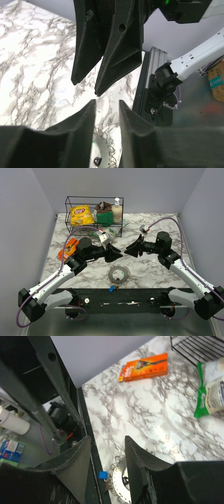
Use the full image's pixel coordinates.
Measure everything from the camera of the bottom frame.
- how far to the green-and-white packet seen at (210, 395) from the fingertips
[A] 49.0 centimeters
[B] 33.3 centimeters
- B
